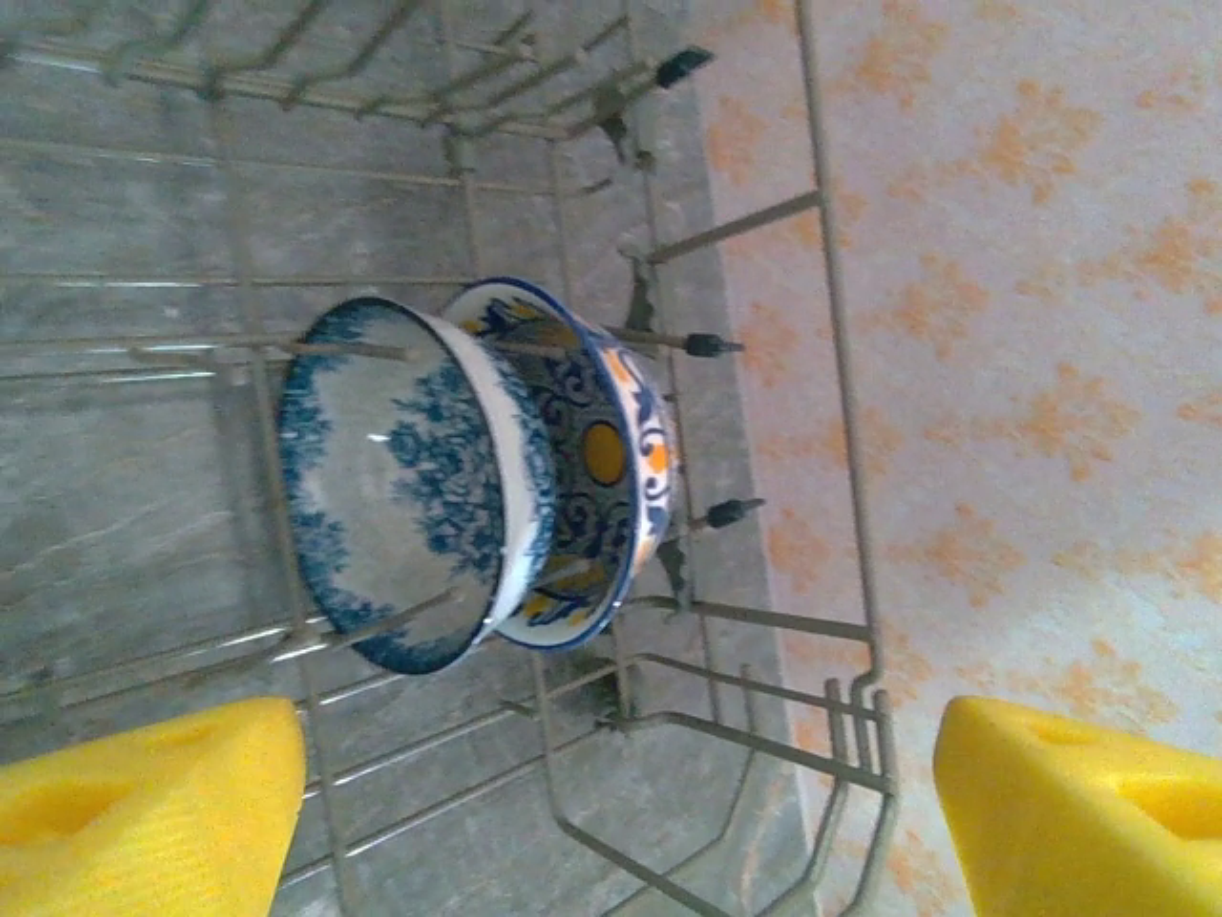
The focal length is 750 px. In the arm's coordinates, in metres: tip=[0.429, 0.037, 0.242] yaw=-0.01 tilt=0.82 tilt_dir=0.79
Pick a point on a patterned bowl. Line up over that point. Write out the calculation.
Patterned bowl: at (417, 459)
Spot straight below the gripper: (256, 596)
Offset right in the picture ~ 0.047 m
Offset up in the picture ~ 0.051 m
Picture right, in the arm's axes = (cos(yaw), sin(yaw)) = (cos(-0.01), sin(-0.01)) = (1.000, -0.010)
Picture up, in the arm's axes = (-sin(yaw), cos(yaw)) = (0.010, 1.000)
Move = offset right * picture right + offset up * picture up = 0.047 * (1.000, -0.010) + 0.051 * (0.010, 1.000) = (0.048, 0.051) m
Goal = tip + move = (0.429, 0.037) + (0.048, 0.051) = (0.477, 0.088) m
Distance to move = sqrt(0.048**2 + 0.051**2) = 0.070 m
Lined up to begin with (within 0.02 m)? 0.070 >= 0.02, so no
